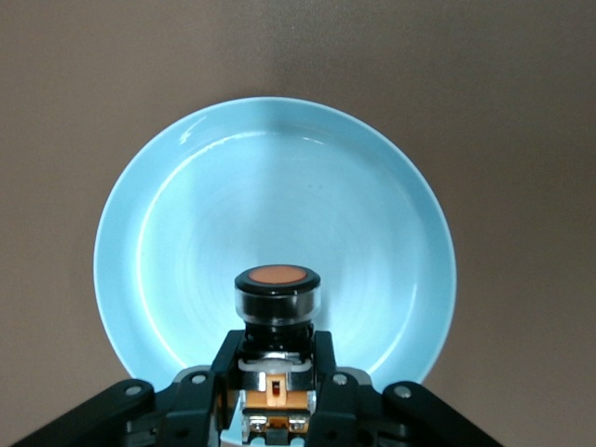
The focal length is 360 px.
Camera distance of the blue plate seen at (187, 224), in metres? Number only.
Answer: 0.195
Tell me how far into the scene the spot at (418, 221) sits, measured from the camera. In metres, please. Number only.
Answer: 0.184
In terms of depth, which comes first from the camera: the switch seen at (277, 291) or the spot at (549, 117)?
Answer: switch seen at (277, 291)
quick q: the spot at (253, 215) under 0.3 meters from the cam?
Answer: yes
